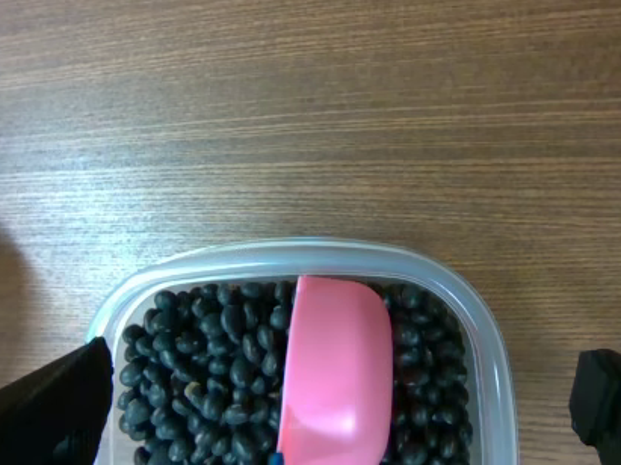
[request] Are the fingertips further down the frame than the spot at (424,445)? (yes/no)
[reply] No.
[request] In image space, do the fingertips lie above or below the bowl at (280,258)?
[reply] In the image, the fingertips are below the bowl at (280,258).
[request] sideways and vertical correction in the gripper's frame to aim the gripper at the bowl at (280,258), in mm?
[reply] Move 26 mm left and 26 mm down.
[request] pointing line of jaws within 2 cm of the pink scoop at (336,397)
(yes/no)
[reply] No.
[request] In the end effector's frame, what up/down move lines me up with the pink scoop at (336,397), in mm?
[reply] Move 50 mm down.
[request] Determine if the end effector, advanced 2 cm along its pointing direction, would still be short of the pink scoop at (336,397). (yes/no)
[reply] Yes.
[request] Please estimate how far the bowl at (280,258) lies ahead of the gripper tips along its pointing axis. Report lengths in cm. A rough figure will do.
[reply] About 8 cm along the axis.
